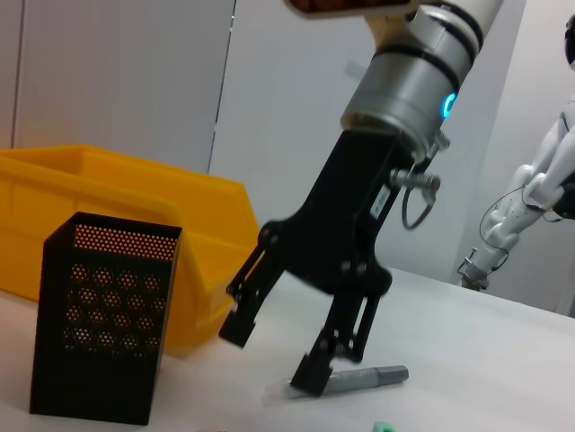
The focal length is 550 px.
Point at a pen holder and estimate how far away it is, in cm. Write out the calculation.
Position in the image: (109, 267)
Edges: (39, 310), (165, 330)
Apparent span = sqrt((165 - 39)^2 + (330 - 310)^2) = 128 px
Actual span ≈ 7.2 cm
Distance = focal length * actual span / apparent span = 550 * 7.2 / 128 = 30.9 cm
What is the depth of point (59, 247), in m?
0.306
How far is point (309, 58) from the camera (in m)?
0.805
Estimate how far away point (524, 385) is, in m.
0.504
